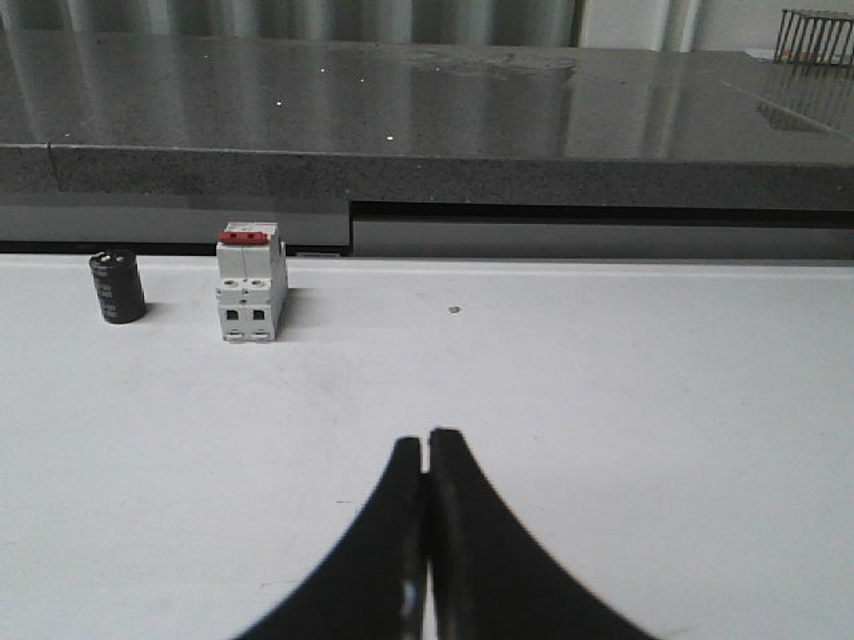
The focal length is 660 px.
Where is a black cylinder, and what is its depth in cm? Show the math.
Pixel: (114, 267)
Edges: (110, 251), (127, 321)
Apparent size = √((127 − 110)² + (321 − 251)²) = 72 px
Actual size ≈ 5.1 cm
Depth = focal length × actual size ÷ apparent size = 660 × 5.1 ÷ 72 = 46.7 cm
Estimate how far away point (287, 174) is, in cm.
52.6
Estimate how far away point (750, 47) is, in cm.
102.8
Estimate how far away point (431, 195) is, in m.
0.539
